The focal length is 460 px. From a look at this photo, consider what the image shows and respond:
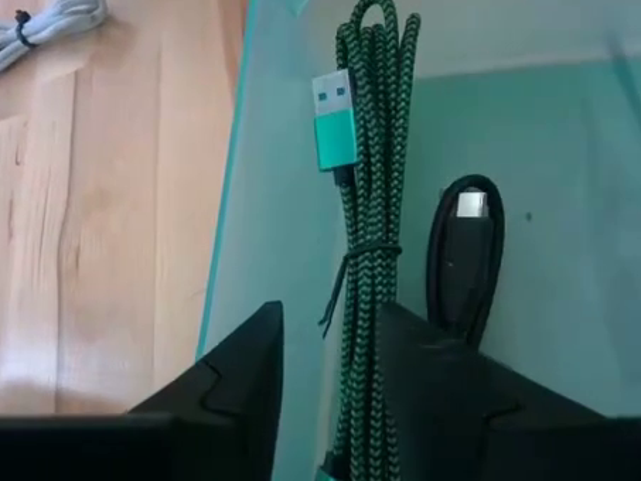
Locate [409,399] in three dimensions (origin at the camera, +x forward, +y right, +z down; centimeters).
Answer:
(8.4, 1.6, 2.9)

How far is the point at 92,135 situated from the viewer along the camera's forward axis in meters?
0.218

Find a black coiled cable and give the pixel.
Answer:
(466, 252)

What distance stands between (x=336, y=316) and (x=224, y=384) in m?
0.090

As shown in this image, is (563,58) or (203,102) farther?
(203,102)

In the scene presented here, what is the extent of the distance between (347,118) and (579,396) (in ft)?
0.328

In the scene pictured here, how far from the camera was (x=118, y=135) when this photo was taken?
212 mm

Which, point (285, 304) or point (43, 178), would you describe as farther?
point (43, 178)

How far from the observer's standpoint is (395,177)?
0.130 metres

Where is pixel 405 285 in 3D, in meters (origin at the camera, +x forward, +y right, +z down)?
(0.150, 0.027, 0.014)

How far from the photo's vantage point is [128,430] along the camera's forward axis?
3.4 cm

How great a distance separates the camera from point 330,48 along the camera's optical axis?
183mm

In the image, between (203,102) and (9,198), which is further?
(9,198)

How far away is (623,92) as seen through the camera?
0.470ft

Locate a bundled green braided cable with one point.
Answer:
[368, 139]

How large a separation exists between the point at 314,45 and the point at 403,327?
0.136 m

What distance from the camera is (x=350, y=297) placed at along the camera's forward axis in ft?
0.434

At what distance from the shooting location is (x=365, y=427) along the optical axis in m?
0.124

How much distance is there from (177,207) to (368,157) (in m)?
0.094
